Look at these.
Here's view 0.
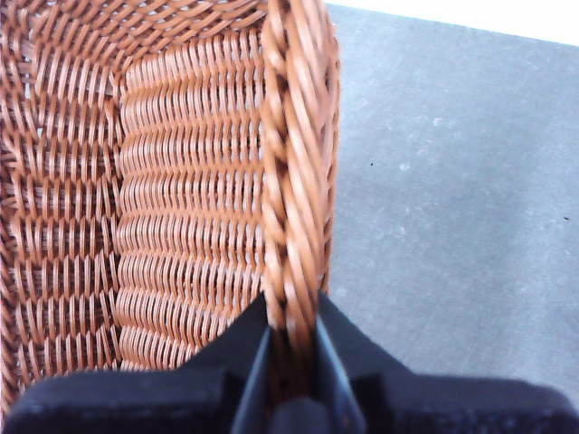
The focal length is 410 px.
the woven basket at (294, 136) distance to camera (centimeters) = 10.3
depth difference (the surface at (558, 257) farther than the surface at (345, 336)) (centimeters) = 33.8
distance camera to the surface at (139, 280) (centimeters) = 22.0
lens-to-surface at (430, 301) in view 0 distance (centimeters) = 42.8
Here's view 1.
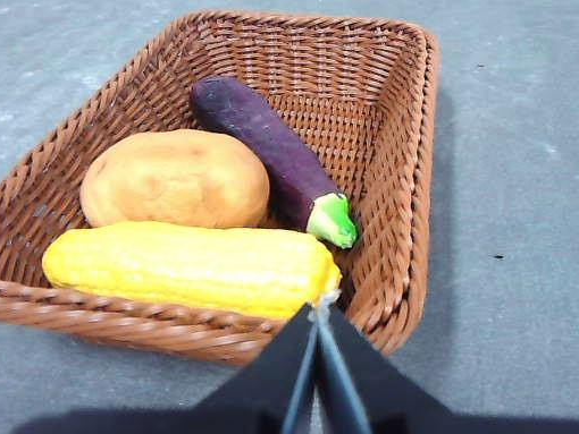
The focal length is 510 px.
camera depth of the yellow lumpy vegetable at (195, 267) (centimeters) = 21.7
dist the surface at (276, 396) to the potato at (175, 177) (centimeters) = 16.9
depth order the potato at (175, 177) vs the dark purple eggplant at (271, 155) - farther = dark purple eggplant
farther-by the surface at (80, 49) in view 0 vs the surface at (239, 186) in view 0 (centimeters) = 2.8
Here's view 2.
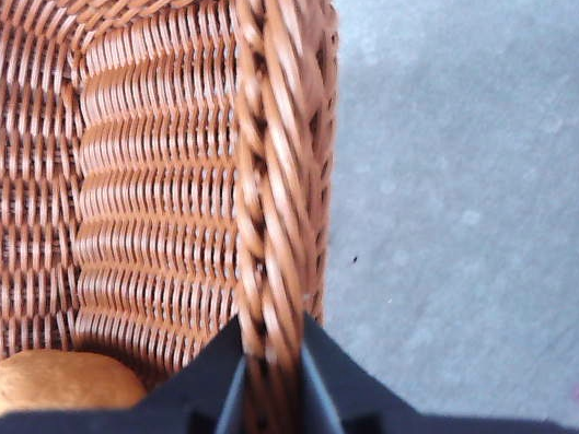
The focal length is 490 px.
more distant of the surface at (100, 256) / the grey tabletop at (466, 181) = grey tabletop at (466, 181)
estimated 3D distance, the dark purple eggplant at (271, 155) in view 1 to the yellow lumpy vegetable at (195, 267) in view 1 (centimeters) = 9.1
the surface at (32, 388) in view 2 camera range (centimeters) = 19.0
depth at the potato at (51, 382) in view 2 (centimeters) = 19.1
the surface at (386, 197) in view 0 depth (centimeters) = 49.7
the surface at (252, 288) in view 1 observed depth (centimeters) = 21.0
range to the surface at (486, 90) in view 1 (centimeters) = 41.9
